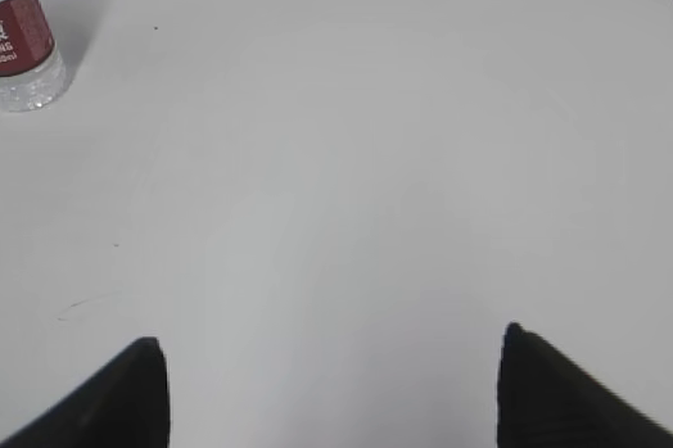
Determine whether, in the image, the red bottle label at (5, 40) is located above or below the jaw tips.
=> above
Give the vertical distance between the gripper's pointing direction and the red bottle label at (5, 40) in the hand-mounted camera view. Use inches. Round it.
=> up by 1
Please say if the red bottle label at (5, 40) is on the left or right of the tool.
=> left
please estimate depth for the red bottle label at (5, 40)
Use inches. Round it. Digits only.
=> 16
